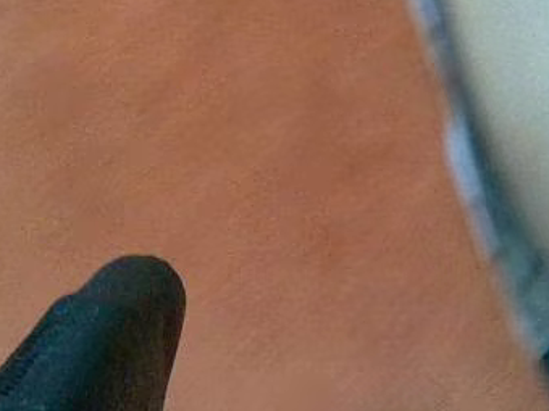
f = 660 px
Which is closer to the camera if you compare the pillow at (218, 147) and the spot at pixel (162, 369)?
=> Looks like the spot at pixel (162, 369).
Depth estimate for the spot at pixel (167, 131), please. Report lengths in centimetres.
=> Approximately 21.9 centimetres.
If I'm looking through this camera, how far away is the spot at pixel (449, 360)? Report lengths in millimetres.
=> That's 194 millimetres.
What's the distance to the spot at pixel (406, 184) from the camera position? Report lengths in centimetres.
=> 21.8 centimetres.
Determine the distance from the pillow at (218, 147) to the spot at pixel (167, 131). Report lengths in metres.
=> Best guess: 0.018 metres.
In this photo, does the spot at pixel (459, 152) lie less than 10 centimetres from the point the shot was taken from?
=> No
